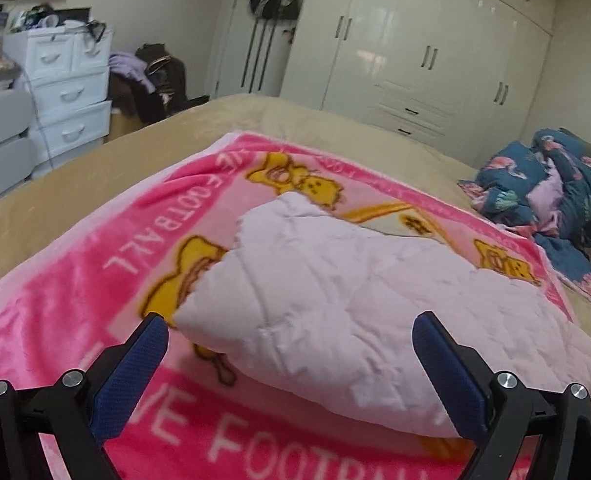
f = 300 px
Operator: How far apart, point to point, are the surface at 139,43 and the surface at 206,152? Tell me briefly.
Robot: A string stretched from the surface at 139,43 to the surface at 206,152 would measure 187.6 centimetres.
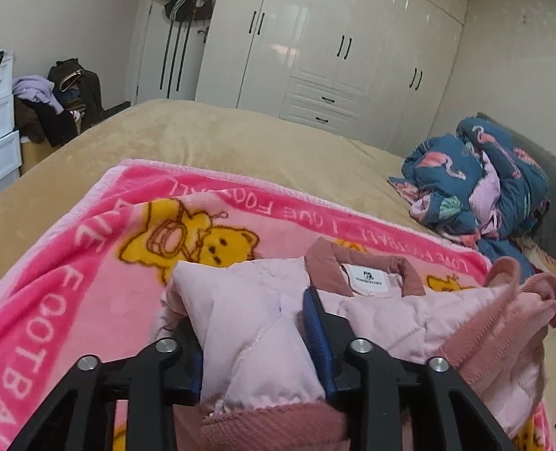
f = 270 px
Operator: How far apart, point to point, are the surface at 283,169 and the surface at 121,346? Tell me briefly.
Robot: A string stretched from the surface at 283,169 to the surface at 121,346 would measure 68.7 centimetres.
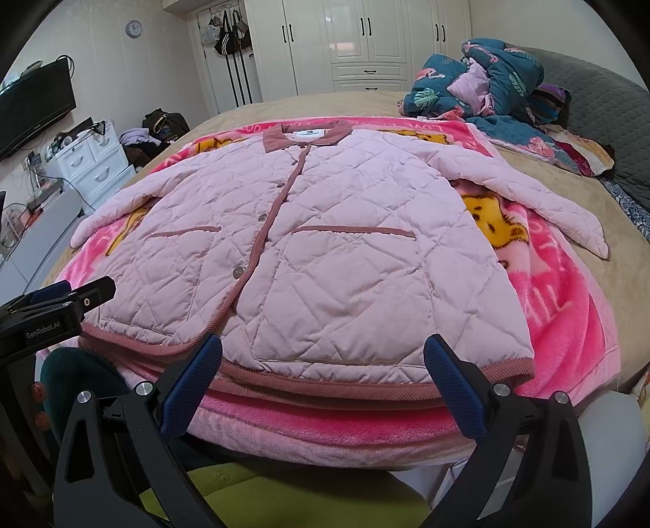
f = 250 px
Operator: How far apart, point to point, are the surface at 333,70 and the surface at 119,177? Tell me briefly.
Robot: A string stretched from the surface at 333,70 to the surface at 119,177 would measure 223.2 centimetres.
